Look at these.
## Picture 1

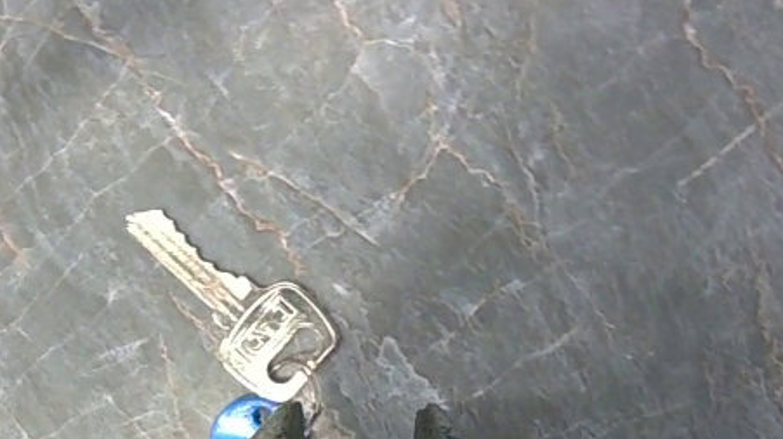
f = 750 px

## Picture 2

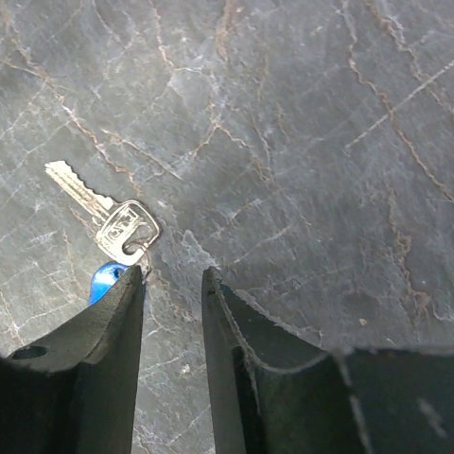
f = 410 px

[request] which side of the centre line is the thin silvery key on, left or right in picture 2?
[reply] left
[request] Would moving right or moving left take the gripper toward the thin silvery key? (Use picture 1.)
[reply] left
